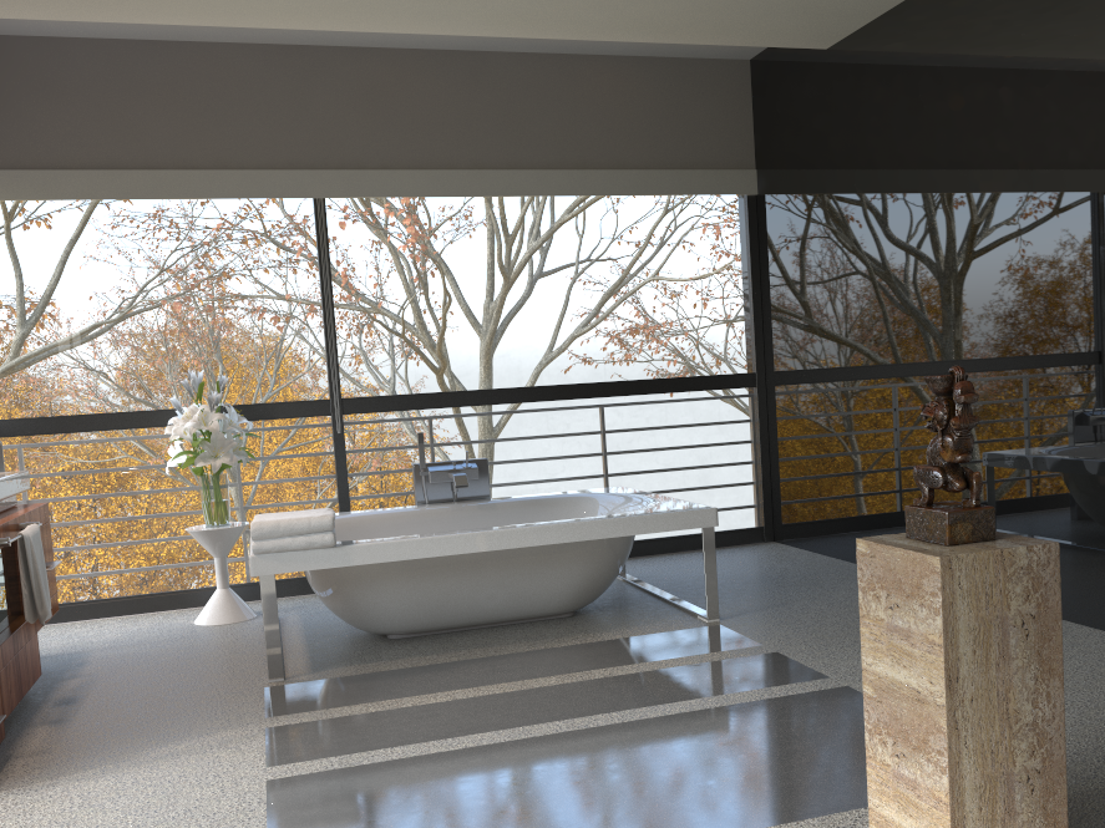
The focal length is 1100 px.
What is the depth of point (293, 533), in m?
4.345
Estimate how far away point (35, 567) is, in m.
4.058
